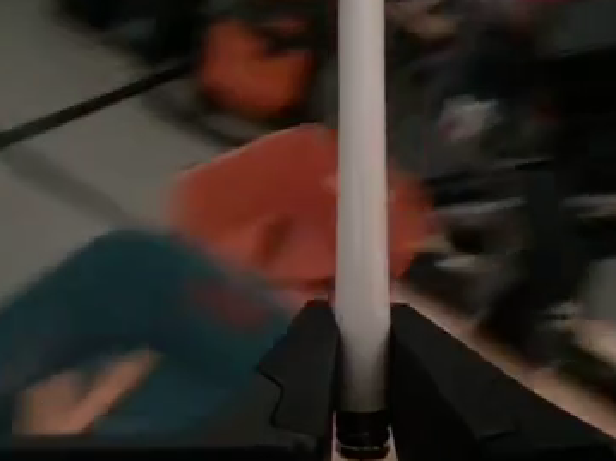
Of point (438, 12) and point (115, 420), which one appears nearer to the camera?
point (115, 420)

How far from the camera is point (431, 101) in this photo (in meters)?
2.551

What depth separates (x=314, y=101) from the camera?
2774 mm

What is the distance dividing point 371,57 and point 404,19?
2468 mm

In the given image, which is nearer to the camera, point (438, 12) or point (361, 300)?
point (361, 300)

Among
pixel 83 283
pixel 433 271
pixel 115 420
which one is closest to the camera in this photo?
pixel 83 283

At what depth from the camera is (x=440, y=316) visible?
65.5 cm

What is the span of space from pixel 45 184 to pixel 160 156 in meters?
0.502

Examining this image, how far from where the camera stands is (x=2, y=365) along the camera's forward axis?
1.008ft

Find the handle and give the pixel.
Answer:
(362, 372)

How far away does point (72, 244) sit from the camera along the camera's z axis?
1666 mm

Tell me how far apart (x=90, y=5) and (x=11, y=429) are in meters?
2.881

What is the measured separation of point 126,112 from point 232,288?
2148mm

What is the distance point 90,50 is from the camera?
104.83 inches

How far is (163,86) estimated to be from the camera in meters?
2.670

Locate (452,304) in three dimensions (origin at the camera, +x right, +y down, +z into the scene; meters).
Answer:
(0.174, 0.089, 0.667)

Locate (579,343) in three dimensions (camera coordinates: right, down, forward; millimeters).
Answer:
(344, 144, 693)

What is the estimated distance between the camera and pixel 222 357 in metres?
0.428
